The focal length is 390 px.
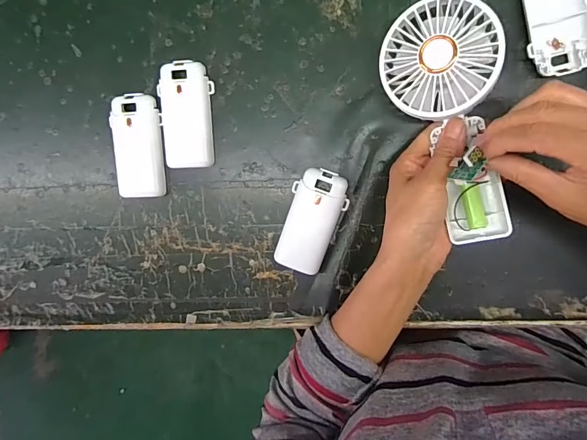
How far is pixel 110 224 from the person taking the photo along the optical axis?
39.3cm

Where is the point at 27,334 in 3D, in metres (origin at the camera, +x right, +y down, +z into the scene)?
(-0.898, 0.387, 1.367)

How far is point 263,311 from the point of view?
1.250 feet

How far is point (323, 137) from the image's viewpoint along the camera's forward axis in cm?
35.1

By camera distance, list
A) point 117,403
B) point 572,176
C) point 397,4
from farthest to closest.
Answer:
point 117,403, point 397,4, point 572,176

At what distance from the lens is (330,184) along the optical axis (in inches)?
13.42

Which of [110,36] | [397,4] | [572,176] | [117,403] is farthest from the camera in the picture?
[117,403]

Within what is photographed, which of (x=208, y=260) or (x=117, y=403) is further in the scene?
(x=117, y=403)

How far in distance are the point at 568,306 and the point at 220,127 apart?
352 mm

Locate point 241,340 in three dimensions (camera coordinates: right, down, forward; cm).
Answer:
(-16.2, 37.7, 123.0)

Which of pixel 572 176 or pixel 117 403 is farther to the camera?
pixel 117 403

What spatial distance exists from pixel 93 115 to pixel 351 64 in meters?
0.247

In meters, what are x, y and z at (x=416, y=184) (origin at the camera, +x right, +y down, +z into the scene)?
(0.092, -0.026, 0.287)

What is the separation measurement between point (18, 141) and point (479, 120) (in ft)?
1.394

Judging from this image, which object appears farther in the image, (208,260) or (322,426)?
(208,260)

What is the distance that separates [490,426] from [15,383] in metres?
1.650

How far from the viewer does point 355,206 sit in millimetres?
350

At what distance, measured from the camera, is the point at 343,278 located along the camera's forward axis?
35.9 cm

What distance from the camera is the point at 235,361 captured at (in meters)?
1.234

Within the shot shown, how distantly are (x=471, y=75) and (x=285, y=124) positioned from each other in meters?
0.158

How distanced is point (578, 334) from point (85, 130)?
1.815 feet

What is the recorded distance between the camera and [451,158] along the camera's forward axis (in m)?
0.283

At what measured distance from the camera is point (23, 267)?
1.372ft
